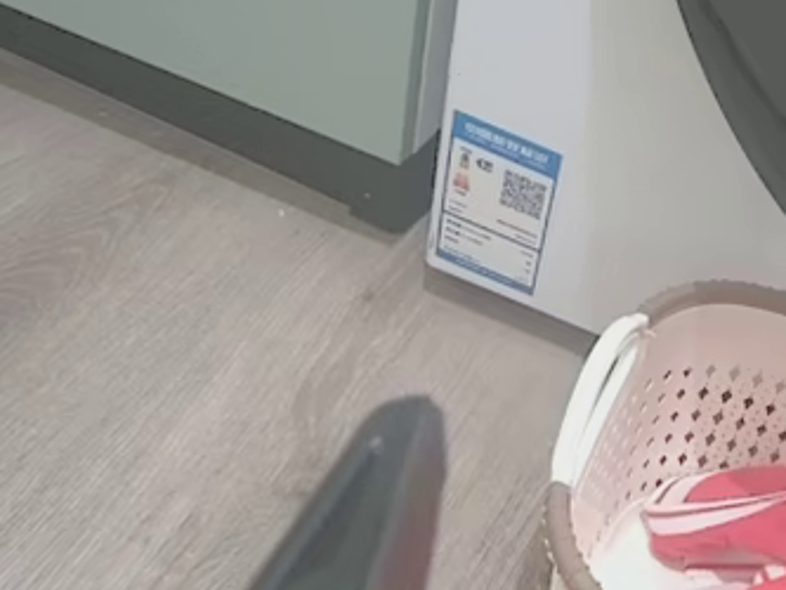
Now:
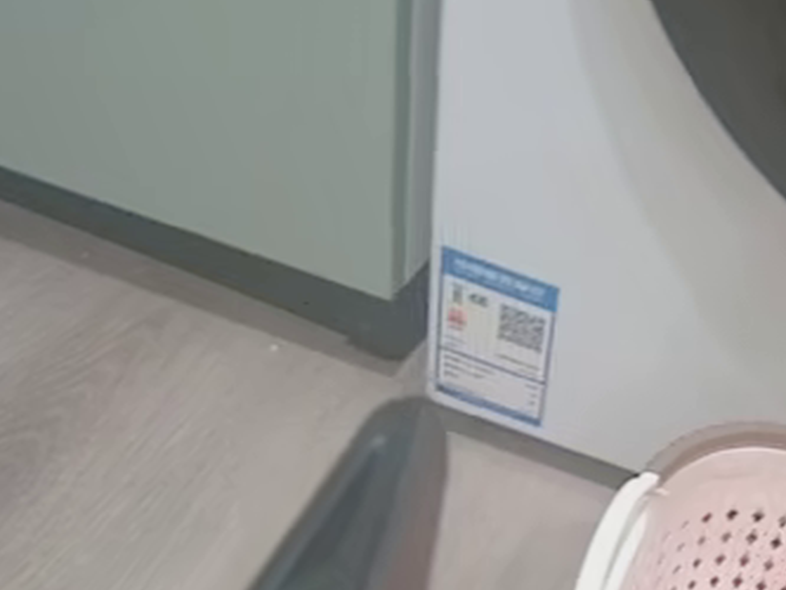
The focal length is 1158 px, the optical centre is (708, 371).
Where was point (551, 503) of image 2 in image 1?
[538, 367]
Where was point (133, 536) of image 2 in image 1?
[144, 365]
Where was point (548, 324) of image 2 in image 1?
[549, 191]
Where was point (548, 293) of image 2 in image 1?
[551, 160]
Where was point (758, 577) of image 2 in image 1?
[729, 434]
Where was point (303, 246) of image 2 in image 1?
[321, 106]
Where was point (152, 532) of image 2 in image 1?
[162, 363]
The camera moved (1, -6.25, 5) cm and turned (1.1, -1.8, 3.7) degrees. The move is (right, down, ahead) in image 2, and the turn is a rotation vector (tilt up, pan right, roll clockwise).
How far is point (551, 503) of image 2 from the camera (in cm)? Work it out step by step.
Same point in image 1: (538, 367)
Lens distortion: small
Corrected for the turn = (538, 367) rotated by (-1.1, 1.8, -3.7) degrees = (576, 399)
Shift in y = 399 − 503 = -104 px
Pixels from centre = 399 − 371 = 28 px
Depth = (focal length × move down − pixels from centre × move ahead) / shift = (1158 × (-6.25) − 28 × 5) / (-104) = (-7237.5 − 140) / (-104) = -7377.5 / (-104) = 70.9 cm
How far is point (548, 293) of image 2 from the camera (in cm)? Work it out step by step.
Same point in image 1: (551, 160)
Lens distortion: small
Corrected for the turn = (551, 160) rotated by (-1.1, 1.8, -3.7) degrees = (576, 193)
Shift in y = 193 − 293 = -100 px
Pixels from centre = 193 − 371 = -178 px
Depth = (focal length × move down − pixels from centre × move ahead) / shift = (1158 × (-6.25) − (-178) × 5) / (-100) = (-7237.5 − (-890)) / (-100) = -6347.5 / (-100) = 63.5 cm
